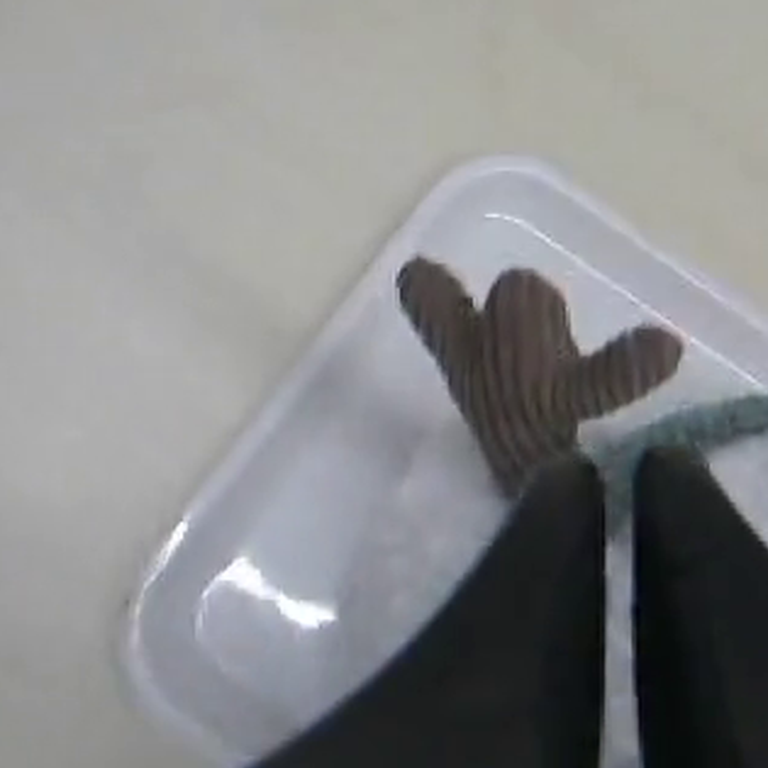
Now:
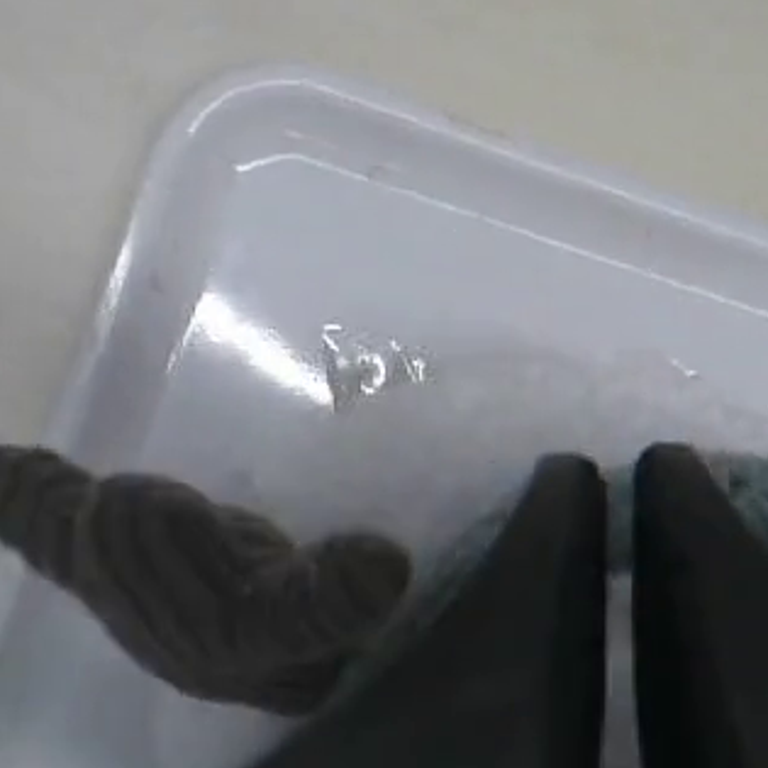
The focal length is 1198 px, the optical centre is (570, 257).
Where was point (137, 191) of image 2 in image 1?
[404, 223]
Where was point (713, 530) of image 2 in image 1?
on the gripper
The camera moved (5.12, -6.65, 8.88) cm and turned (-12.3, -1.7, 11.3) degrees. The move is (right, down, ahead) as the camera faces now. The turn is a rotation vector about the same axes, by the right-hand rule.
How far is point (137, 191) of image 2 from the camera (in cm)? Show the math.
Same point in image 1: (404, 223)
Lens distortion: small
Corrected for the turn = (404, 223) rotated by (12.3, 1.7, -11.3) degrees = (407, -7)
Shift in x = 407 - 137 = 270 px
Pixels from centre = 407 - 570 = -163 px
Depth = (focal length · move right - pixels from centre · move ahead) / shift = (1198 · 5.12 - (-163) · 8.88) / 270 = (6133.76 - (-1447.44)) / 270 = 7581.2 / 270 = 28.1 cm
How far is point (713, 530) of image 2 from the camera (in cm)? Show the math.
Same point in image 1: it moves with the camera, so can't triangulate
Depth by eye ≈ 9.7 cm
